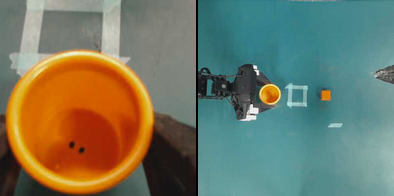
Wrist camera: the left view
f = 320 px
[INFO] camera depth of the spot at (97, 36): 20.7 centimeters
[INFO] the cup at pixel (79, 122) depth from viewpoint: 16.1 centimeters
[INFO] the spot at (102, 59) observed depth: 13.2 centimeters
[INFO] depth to the spot at (83, 45): 20.3 centimeters
[INFO] depth to the spot at (181, 111): 18.7 centimeters
[INFO] camera range to the spot at (57, 148): 15.9 centimeters
